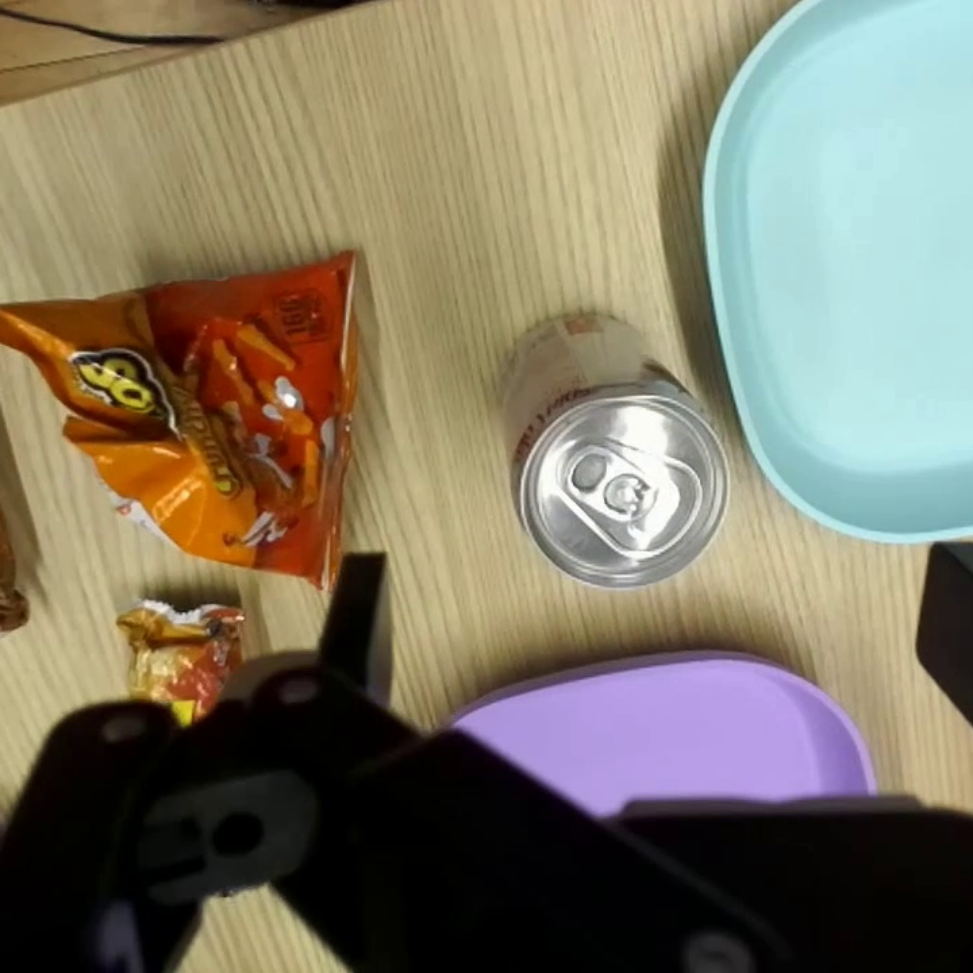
Input: If the silver can near column 608, row 434 stays put, does the shallow purple plate near column 693, row 725 need a nudge closer to the camera or farther from the camera to meet it?
Output: Closer.
Input: Which direction, right or left, would a robot push the orange chip bag near column 195, row 369 to get it to the shallow purple plate near column 693, row 725?
Output: Right.
Input: Considering only width, is the silver can near column 608, row 434 too wide to pass between fingers opened to 100 millimeters?
Output: No.
Input: The location of the silver can near column 608, row 434: how do I move the orange chip bag near column 195, row 369 there, using the camera's left/right, up/down and forward/back?
Output: Right 118 millimeters / down 23 millimeters / back 57 millimeters.
Input: With the shallow purple plate near column 693, row 725 as the fixed target, is the orange chip bag near column 195, row 369 moved down or up in the image?
Output: Down.
